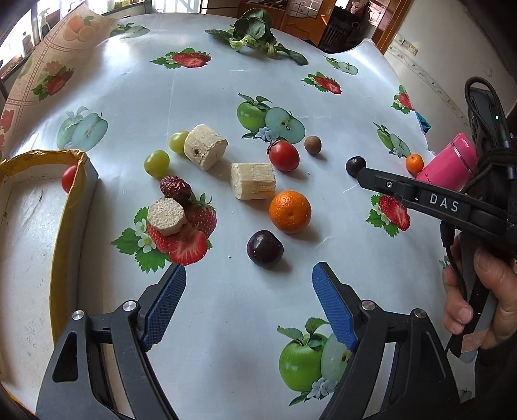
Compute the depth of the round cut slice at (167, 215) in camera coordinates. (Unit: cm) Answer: approx. 15 cm
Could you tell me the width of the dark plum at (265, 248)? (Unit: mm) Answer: approx. 29 mm
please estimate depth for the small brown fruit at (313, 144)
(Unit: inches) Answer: approx. 8 in
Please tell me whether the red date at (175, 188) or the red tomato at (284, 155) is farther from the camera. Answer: the red tomato
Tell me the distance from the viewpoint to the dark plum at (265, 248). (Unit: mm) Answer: approx. 147 mm
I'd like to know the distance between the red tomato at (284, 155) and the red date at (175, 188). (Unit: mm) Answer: approx. 108 mm
